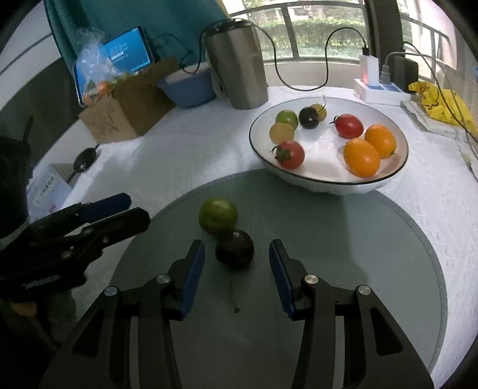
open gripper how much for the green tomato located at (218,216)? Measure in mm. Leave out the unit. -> 31
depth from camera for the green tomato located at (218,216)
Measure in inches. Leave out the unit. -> 5.4
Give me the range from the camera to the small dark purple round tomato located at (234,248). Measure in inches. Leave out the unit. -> 4.7
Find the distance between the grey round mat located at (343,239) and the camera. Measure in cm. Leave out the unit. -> 11.9
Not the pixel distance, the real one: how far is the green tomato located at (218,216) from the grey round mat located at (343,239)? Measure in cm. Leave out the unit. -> 9.8
